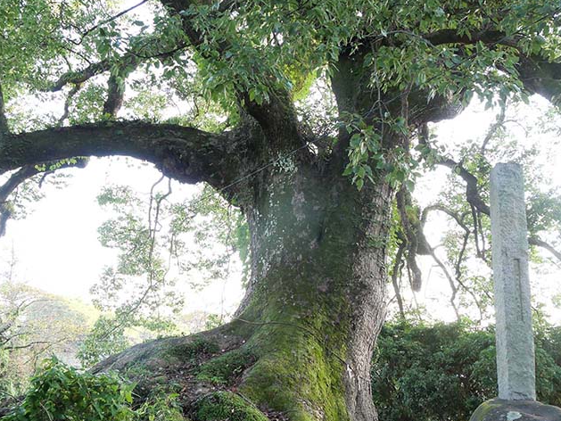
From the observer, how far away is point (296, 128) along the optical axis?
6.60m

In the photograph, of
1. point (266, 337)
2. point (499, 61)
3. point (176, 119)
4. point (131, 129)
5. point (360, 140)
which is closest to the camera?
point (360, 140)

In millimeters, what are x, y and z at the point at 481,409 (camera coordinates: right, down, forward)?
(1794, 1788, 4423)

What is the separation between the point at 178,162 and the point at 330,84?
278cm

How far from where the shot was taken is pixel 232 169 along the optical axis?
23.3 feet

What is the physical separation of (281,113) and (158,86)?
2.34 meters

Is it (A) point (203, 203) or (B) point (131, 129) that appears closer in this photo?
(B) point (131, 129)

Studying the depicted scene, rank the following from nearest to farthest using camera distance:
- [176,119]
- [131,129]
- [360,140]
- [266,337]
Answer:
[360,140] < [266,337] < [131,129] < [176,119]

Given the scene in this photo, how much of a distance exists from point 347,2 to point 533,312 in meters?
6.42

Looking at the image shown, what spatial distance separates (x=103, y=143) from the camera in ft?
22.2

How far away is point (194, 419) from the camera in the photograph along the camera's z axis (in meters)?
4.04

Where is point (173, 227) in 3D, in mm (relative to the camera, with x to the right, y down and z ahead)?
(-2308, 375, 10438)

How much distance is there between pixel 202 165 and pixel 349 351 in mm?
3272

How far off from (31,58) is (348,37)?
201 inches

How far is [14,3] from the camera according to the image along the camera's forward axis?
6626 millimetres

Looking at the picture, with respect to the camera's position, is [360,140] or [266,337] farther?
[266,337]

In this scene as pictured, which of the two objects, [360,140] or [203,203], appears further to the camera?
[203,203]

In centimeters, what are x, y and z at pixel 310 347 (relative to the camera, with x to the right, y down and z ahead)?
(33, 150, 533)

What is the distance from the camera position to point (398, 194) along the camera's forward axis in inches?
355

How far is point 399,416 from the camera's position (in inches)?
309

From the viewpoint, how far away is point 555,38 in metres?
5.67

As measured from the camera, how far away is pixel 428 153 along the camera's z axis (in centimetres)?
378

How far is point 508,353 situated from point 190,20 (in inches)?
164
